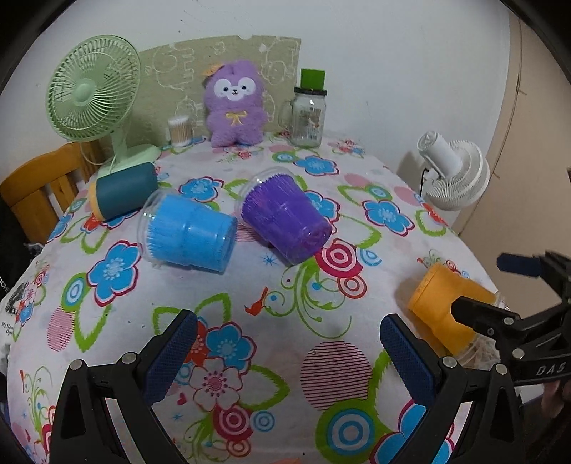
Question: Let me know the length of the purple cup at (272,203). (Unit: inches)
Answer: 3.8

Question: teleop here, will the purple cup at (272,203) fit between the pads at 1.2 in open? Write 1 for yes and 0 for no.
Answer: 0

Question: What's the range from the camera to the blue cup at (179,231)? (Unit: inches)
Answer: 6.7

